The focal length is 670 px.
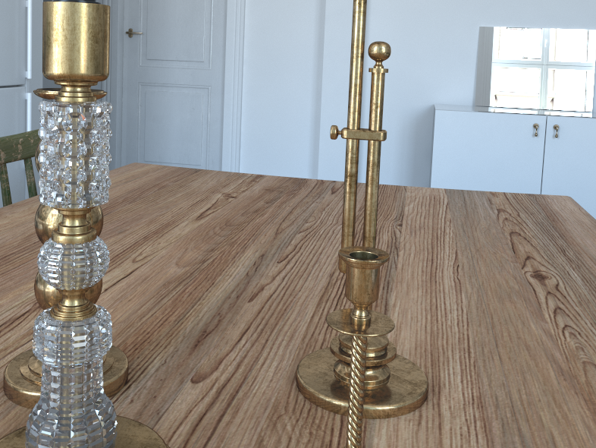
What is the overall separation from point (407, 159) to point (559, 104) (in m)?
1.00

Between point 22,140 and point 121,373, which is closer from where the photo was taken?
point 121,373

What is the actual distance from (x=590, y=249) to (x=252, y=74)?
3.67 meters

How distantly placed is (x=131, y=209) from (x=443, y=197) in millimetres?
642

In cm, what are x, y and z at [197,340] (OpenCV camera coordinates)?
(-10, 11, 68)

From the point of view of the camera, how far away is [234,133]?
4.58 meters

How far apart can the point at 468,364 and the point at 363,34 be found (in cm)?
32

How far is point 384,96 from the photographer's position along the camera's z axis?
4.36m

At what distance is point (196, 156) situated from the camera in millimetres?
4753

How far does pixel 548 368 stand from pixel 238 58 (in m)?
4.05

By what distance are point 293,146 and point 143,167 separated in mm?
3015

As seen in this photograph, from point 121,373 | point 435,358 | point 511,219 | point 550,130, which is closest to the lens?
point 121,373

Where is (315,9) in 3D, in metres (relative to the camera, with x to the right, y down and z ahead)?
(0.12, -1.42, 4.31)

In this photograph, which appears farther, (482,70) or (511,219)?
(482,70)

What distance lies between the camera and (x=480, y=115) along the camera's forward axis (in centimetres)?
374

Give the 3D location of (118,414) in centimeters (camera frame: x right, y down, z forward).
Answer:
(-14, 14, 54)

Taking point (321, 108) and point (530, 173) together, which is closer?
point (530, 173)

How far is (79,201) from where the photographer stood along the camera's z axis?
0.39 m

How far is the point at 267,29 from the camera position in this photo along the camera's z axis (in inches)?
173

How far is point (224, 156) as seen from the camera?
4.63m

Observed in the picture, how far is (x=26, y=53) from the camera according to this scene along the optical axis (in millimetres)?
2996

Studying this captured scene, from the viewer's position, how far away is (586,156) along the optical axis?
12.1 ft

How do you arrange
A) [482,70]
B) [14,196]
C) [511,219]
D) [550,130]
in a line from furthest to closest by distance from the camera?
[482,70] → [550,130] → [14,196] → [511,219]
